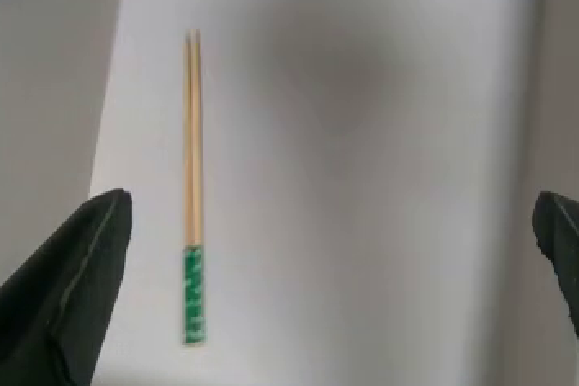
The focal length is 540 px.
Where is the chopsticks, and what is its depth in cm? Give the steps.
Pixel: (192, 185)
Endpoints: (193, 31), (193, 344)
Apparent size = 344 − 31 = 313 px
Actual size ≈ 23.7 cm
Distance = focal length × actual size ÷ apparent size = 540 × 23.7 ÷ 313 = 40.9 cm
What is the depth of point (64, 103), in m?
0.359
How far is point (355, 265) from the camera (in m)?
0.389
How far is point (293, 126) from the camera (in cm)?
40.1
